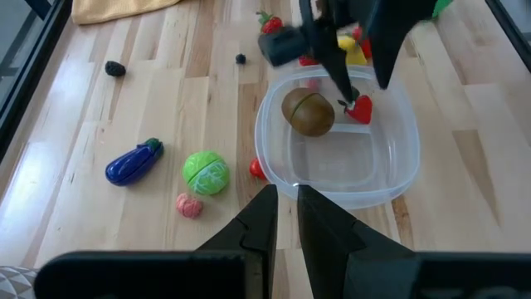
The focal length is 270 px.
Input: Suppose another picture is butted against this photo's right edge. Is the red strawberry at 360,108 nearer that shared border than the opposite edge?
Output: yes
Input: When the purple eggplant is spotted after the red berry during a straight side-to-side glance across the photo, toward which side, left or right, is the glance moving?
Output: left
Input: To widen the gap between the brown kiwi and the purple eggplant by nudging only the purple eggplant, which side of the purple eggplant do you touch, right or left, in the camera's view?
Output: right
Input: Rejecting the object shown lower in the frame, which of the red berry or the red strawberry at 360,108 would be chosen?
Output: the red strawberry
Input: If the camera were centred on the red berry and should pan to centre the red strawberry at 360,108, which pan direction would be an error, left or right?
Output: left
